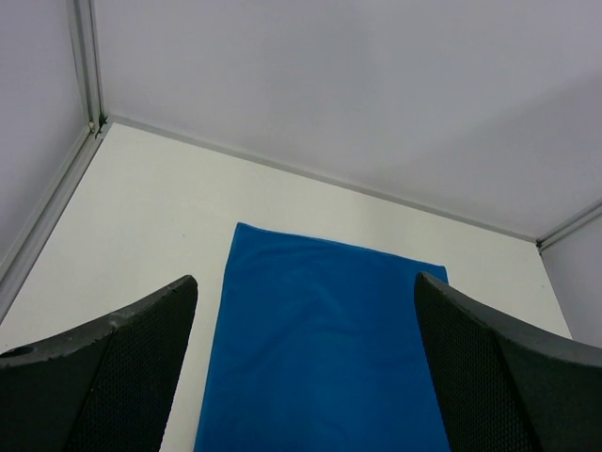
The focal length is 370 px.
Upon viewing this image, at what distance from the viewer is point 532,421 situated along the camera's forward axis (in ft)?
0.23

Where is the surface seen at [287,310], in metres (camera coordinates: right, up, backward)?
(-0.033, -0.145, -0.651)

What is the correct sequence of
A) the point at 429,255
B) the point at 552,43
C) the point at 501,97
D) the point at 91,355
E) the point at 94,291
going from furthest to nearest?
the point at 429,255, the point at 501,97, the point at 552,43, the point at 94,291, the point at 91,355

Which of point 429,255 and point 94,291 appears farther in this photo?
point 429,255

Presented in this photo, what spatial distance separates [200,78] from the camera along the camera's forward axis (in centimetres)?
69.6

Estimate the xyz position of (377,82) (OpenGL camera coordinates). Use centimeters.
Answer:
(13.5, 27.4, -69.3)

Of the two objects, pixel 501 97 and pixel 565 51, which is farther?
pixel 501 97

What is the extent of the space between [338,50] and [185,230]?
42.0cm

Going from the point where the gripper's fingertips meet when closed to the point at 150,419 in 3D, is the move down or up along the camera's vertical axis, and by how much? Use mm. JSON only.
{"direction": "down", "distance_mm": 35}

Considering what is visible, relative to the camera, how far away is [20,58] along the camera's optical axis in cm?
48.1

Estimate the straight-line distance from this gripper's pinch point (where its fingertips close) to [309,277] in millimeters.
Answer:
561

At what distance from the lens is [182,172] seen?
2.436 ft

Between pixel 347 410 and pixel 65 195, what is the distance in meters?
0.60

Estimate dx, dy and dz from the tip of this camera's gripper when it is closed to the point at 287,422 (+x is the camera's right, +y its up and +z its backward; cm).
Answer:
(-2.7, -27.3, -40.2)

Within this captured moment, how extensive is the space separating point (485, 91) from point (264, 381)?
0.66 meters

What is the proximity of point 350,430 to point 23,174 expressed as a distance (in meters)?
0.65

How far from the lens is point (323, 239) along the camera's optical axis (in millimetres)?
767

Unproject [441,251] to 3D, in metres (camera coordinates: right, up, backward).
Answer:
(0.322, -0.057, -0.875)

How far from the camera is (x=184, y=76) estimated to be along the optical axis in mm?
694

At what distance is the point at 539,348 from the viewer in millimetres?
74

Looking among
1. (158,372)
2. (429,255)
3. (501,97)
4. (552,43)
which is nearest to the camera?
(158,372)

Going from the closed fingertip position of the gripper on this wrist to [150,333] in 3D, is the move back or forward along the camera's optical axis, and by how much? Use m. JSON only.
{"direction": "back", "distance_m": 0.046}

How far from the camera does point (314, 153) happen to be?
0.83 m

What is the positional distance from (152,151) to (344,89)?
0.40 m

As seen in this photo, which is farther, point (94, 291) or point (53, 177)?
point (53, 177)

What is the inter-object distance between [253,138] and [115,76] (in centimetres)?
28.8

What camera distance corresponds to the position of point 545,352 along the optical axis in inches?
2.79
